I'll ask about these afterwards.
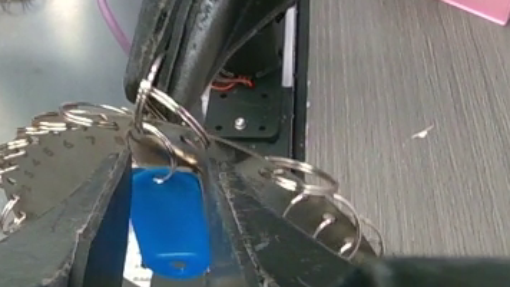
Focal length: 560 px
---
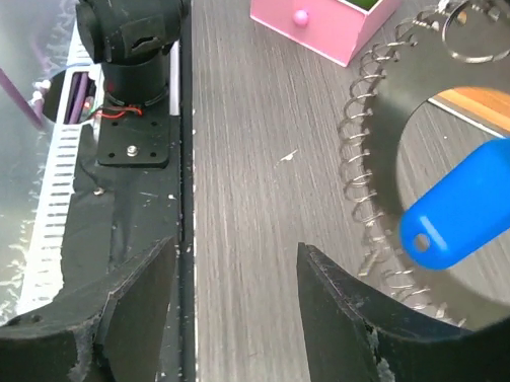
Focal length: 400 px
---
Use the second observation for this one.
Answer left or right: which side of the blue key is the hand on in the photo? left
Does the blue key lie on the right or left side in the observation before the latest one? left
